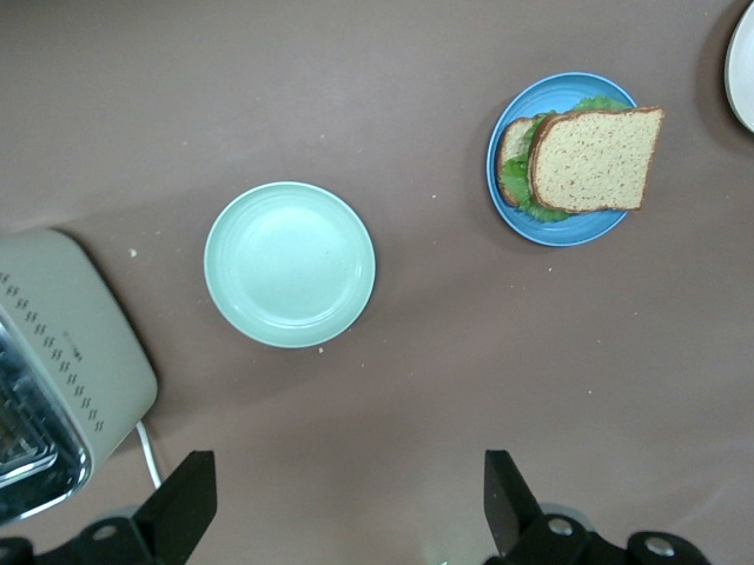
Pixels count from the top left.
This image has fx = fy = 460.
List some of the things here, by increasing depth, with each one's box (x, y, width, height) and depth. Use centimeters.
white toaster: [0, 230, 157, 294]; 42.7 cm
sandwich: [497, 97, 167, 124]; 49.2 cm
blue plate: [487, 72, 149, 175]; 52.9 cm
mint green plate: [204, 181, 172, 166]; 55.2 cm

